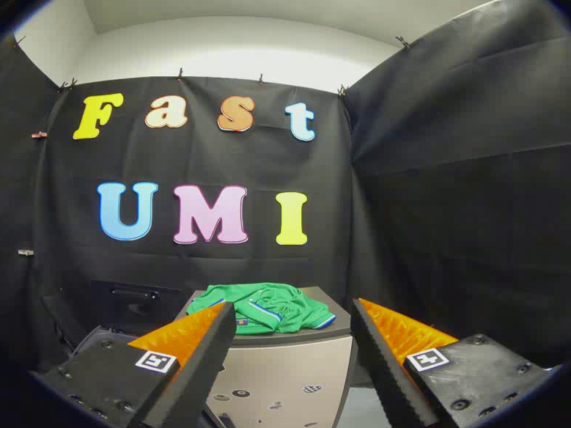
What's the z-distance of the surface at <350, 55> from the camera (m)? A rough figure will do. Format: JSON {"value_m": 1.53}
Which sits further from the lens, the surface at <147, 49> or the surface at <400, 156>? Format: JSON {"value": "surface at <147, 49>"}
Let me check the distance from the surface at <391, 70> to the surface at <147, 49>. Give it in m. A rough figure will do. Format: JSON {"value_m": 1.57}
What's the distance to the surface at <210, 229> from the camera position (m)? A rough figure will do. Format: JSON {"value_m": 1.07}
